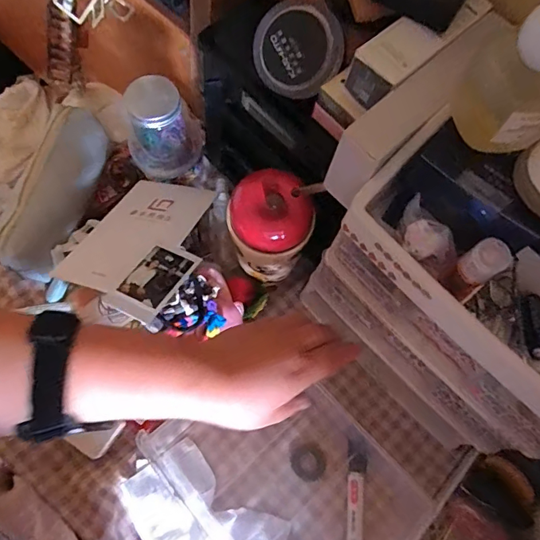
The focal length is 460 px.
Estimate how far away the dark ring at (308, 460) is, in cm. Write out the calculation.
Endpoints: (308, 442), (308, 482)
Real span ≈ 4.1 cm
Apparent span = 482 − 442 = 40 px
Depth = focal length × real span / apparent span = 460 × 4.1 / 40 = 47.1 cm
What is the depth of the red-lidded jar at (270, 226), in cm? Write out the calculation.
Endpoints: (270, 168), (270, 283)
Real span ≈ 11.2 cm
Apparent span = 283 − 168 = 115 px
Depth = focal length × real span / apparent span = 460 × 11.2 / 115 = 44.8 cm
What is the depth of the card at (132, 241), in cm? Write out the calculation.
Endpoints: (52, 275), (214, 193)
Real span ≈ 19.1 cm
Apparent span = √((214 − 52)² + (275 − 193)²) = 182 px
Depth = focal length × real span / apparent span = 460 × 19.1 / 182 = 48.3 cm
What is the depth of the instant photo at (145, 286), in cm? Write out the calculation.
Endpoints: (180, 248), (127, 315)
Real span ≈ 7.9 cm
Apparent span = √((180 − 127)² + (315 − 248)²) = 85 px
Depth = focal length × real span / apparent span = 460 × 7.9 / 85 = 42.8 cm
